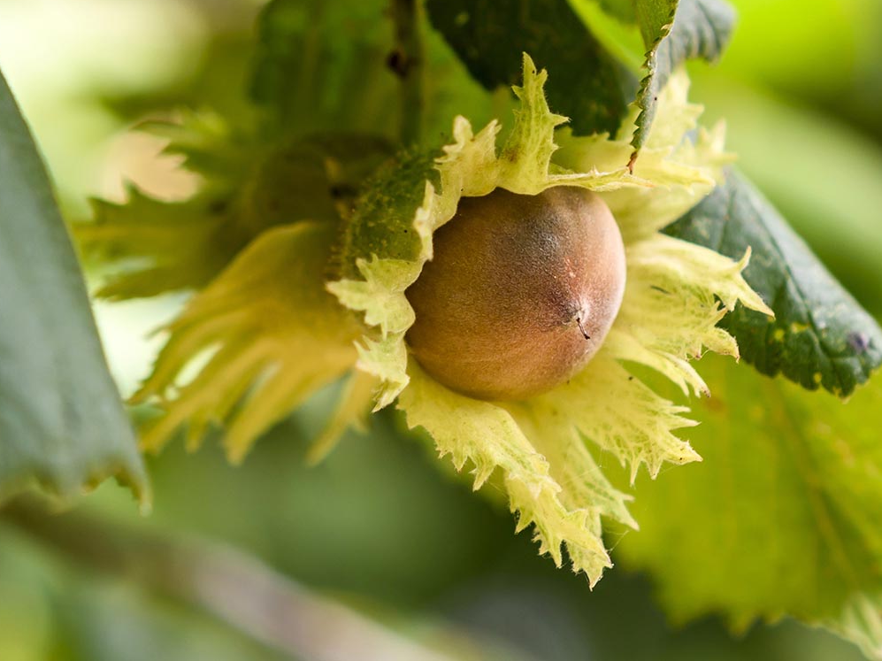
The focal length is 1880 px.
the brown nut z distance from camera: 0.135 m
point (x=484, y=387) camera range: 0.137 m
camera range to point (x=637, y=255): 0.147 m
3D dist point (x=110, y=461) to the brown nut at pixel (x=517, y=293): 0.033 m
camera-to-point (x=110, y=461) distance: 0.117 m
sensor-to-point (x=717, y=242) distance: 0.147 m
